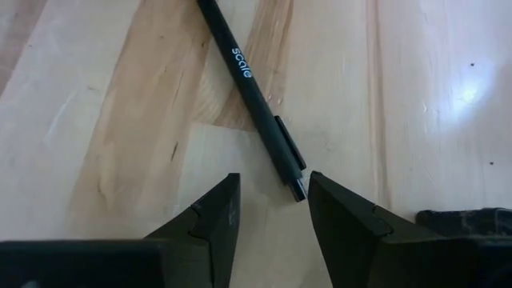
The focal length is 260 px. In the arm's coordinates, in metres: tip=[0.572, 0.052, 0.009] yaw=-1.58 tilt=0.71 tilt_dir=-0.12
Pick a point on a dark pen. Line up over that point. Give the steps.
Dark pen: at (256, 96)
Where the gripper would land: (273, 193)
Gap right in the image ≈ -0.009 m
Gap up in the image ≈ 0.047 m
Image right, in the arm's axes = (cos(yaw), sin(yaw)) = (cos(-1.58), sin(-1.58)) = (-0.009, -1.000)
Image up, in the arm's axes = (-sin(yaw), cos(yaw)) = (1.000, -0.009)
Move = gap right · image right + gap up · image up = -0.009 · (-0.009, -1.000) + 0.047 · (1.000, -0.009) = (0.047, 0.009) m
Goal = tip + move = (0.572, 0.052) + (0.047, 0.009) = (0.619, 0.061) m
Distance to move = √(0.047² + 0.009²) = 0.048 m
Lined up already (within 0.02 m)? 0.048 ≥ 0.02, so no
